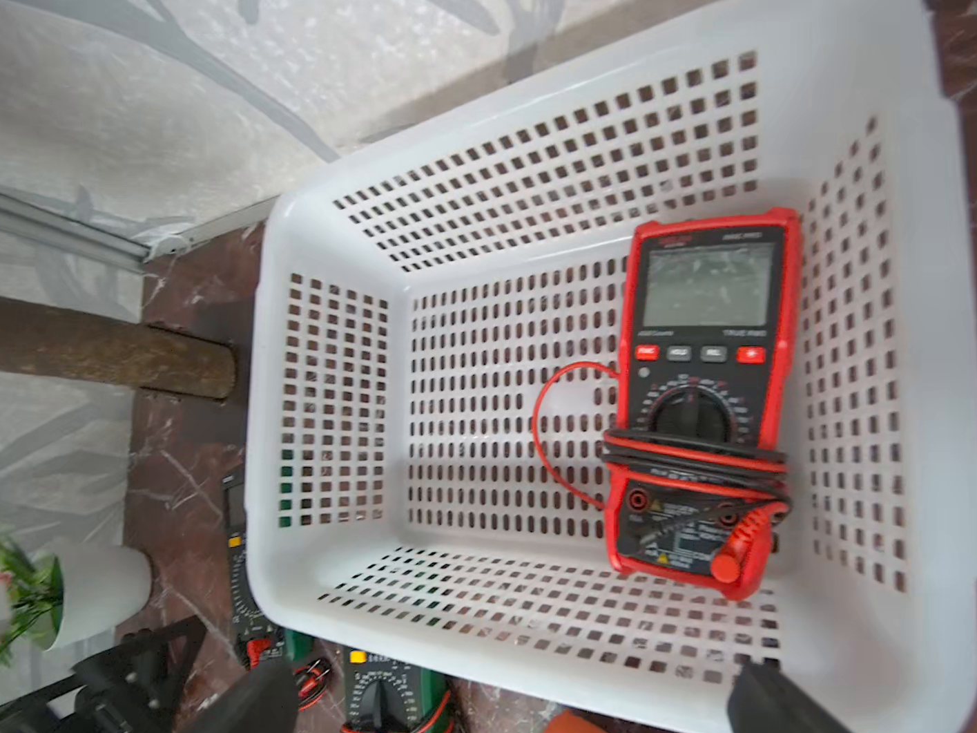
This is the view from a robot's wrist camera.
physical length of the red multimeter at (697, 499):
0.164 metres
further back: the white perforated basket at (444, 257) or the red multimeter at (697, 499):
the white perforated basket
